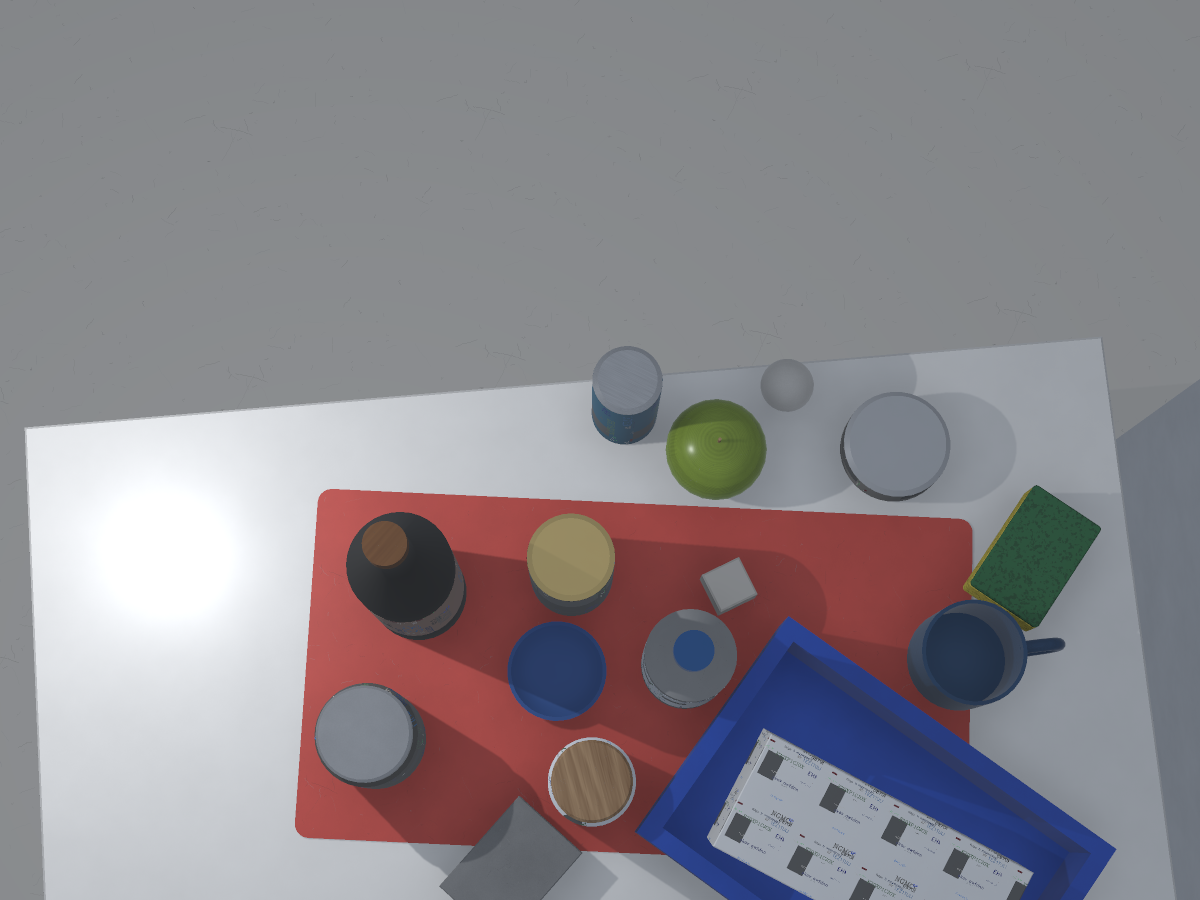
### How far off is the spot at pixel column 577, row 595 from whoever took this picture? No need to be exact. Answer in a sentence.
The spot at pixel column 577, row 595 lies at roughly 5 ft from the camera.

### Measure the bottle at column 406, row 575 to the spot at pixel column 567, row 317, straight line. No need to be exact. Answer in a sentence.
In the real scene, the bottle at column 406, row 575 and the spot at pixel column 567, row 317 are separated by 4 ft, point to point.

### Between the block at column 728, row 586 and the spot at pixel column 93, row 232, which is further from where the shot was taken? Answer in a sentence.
When the spot at pixel column 93, row 232 and the block at column 728, row 586 are compared by camera distance, the farther is the spot at pixel column 93, row 232.

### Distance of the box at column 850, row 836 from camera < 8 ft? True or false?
true

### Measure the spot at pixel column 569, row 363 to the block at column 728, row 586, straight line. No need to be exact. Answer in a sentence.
The distance of the spot at pixel column 569, row 363 from the block at column 728, row 586 is about 3 ft.

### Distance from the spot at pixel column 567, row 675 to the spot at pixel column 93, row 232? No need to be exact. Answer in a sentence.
The actual distance between the spot at pixel column 93, row 232 and the spot at pixel column 567, row 675 is close to 4 ft.

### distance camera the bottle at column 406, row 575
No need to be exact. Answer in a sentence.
The depth of the bottle at column 406, row 575 is 5 ft.

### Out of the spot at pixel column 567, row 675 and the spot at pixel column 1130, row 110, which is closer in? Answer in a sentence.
Depth-wise, of the spot at pixel column 567, row 675 and the spot at pixel column 1130, row 110, the nearer is the spot at pixel column 567, row 675.

